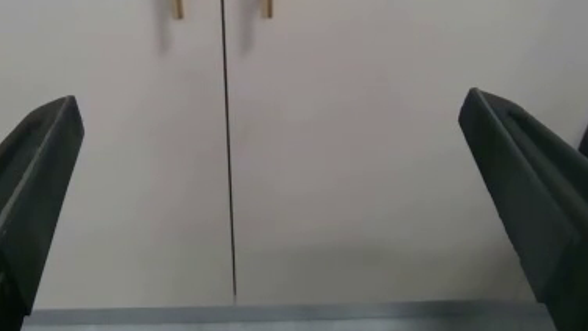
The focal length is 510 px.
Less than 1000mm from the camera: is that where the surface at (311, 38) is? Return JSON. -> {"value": true}
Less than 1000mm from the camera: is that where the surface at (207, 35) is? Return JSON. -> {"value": true}
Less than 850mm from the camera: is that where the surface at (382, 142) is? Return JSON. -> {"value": true}
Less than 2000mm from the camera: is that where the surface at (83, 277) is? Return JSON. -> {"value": true}
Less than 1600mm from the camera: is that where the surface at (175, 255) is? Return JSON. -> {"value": true}
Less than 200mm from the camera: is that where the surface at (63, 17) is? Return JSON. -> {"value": false}
